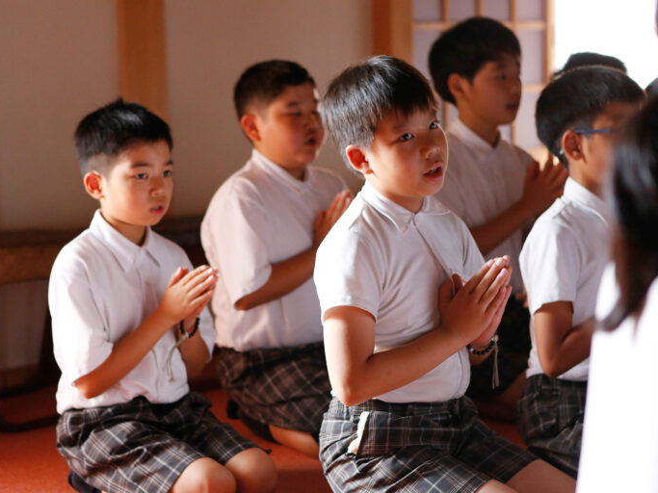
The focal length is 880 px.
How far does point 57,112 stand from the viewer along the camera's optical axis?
3.29 metres

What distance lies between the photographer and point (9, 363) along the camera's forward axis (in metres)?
3.26

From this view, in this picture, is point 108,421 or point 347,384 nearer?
point 347,384

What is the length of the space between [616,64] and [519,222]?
75cm

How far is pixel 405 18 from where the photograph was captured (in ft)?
13.2

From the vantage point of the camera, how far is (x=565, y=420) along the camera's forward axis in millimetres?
1868

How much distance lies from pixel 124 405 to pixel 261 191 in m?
0.83

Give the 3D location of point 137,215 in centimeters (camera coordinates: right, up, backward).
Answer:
(-45, 7, -207)

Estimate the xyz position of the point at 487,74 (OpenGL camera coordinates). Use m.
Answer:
(0.51, 0.55, -2.83)

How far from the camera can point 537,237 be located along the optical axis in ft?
6.32

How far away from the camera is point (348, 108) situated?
1594 millimetres

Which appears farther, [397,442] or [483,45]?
[483,45]

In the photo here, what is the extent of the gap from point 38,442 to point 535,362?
5.11ft

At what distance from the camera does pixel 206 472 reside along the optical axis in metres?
1.90

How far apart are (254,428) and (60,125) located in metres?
1.44

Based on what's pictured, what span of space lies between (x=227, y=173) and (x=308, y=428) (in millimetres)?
1573

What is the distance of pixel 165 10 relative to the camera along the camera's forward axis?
3479 mm

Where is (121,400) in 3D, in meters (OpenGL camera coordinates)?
(-0.47, -0.35, -2.01)

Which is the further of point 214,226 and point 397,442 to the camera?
point 214,226

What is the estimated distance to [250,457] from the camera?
2028 millimetres

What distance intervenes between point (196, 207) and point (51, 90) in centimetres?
74

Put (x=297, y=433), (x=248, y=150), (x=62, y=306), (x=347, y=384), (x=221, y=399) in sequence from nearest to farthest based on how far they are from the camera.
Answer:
1. (x=347, y=384)
2. (x=62, y=306)
3. (x=297, y=433)
4. (x=221, y=399)
5. (x=248, y=150)

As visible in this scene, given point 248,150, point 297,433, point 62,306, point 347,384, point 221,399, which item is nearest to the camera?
point 347,384
